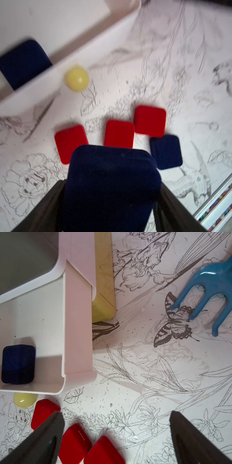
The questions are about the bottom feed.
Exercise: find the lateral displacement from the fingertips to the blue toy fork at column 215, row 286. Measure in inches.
Close to 5.7in right.
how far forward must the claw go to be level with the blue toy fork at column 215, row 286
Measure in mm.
148mm from the fingertips.
